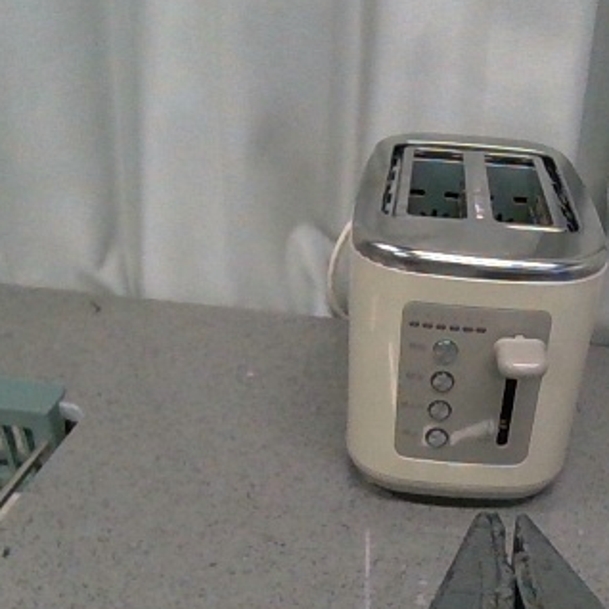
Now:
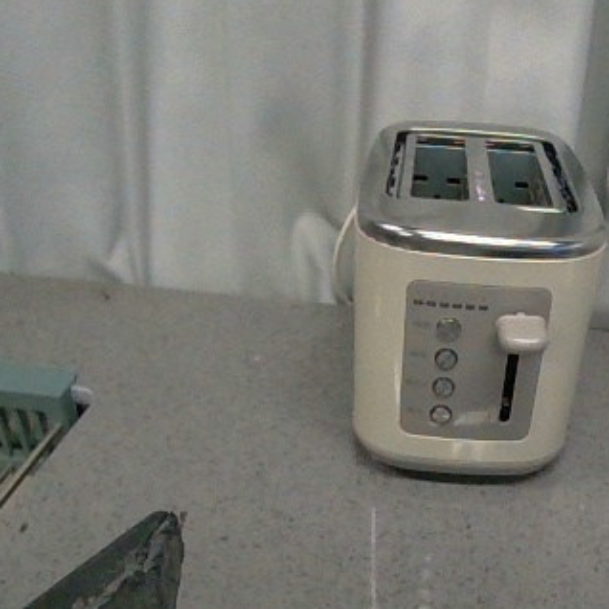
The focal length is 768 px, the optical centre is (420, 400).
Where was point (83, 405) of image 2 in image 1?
[71, 421]
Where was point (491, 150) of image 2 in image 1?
[489, 164]
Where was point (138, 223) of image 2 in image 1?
[130, 233]
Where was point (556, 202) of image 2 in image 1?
[556, 219]
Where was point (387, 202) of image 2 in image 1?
[383, 220]
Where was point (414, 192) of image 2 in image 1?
[411, 209]
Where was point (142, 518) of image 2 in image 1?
[129, 542]
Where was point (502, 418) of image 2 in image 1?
[500, 442]
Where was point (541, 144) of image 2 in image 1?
[540, 158]
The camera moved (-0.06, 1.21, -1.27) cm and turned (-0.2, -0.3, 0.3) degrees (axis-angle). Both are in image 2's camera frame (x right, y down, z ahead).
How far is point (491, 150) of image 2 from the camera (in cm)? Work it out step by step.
Same point in image 1: (489, 164)
Lens distortion: small
Without the rotation = (489, 164) rotated by (0.2, 0.3, -0.3) degrees = (492, 161)
Parallax in y = 161 − 150 = 11 px
Pixels from centre = 161 − 400 = -239 px
Depth = (focal length × move down − pixels from centre × move ahead) / parallax = (768 × 1.21 − (-239) × (-1.27)) / 11 = (929.28 − 303.53) / 11 = 625.75 / 11 = 56.9 cm
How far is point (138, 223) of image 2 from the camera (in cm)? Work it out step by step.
Same point in image 1: (130, 233)
Lens distortion: small
Without the rotation = (130, 233) rotated by (0.2, 0.3, -0.3) degrees = (133, 232)
Parallax in y = 232 − 223 = 9 px, too small to triangulate
Estimated depth ≈ 73.8 cm
